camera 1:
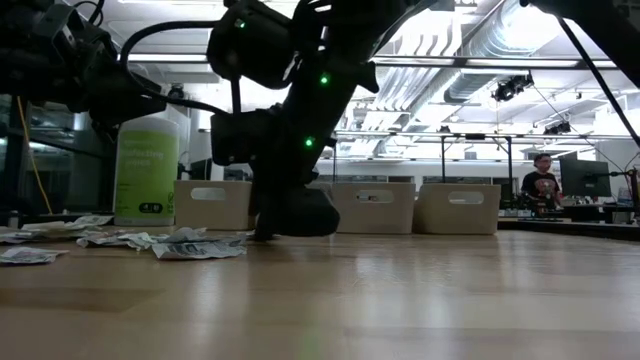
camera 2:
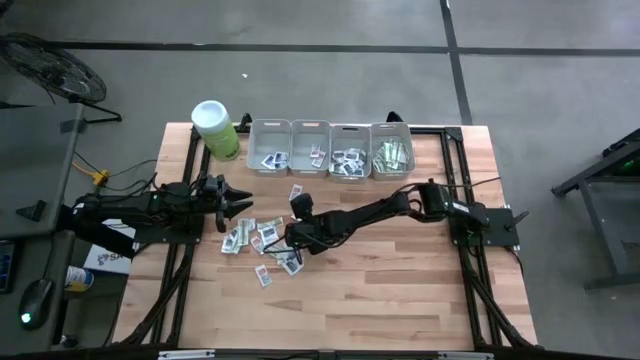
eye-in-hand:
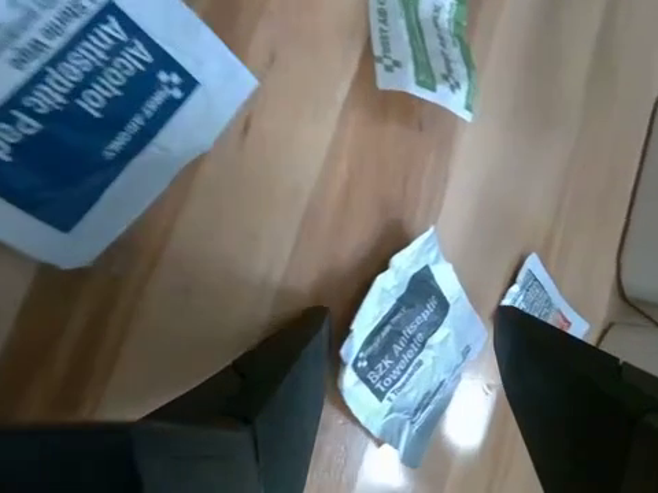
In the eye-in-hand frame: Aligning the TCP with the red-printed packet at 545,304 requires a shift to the right.
